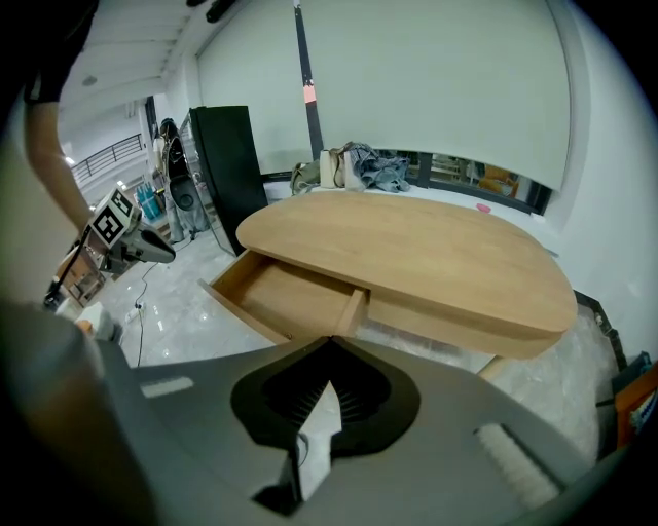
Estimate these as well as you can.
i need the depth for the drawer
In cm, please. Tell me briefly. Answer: Maybe 35.6 cm.
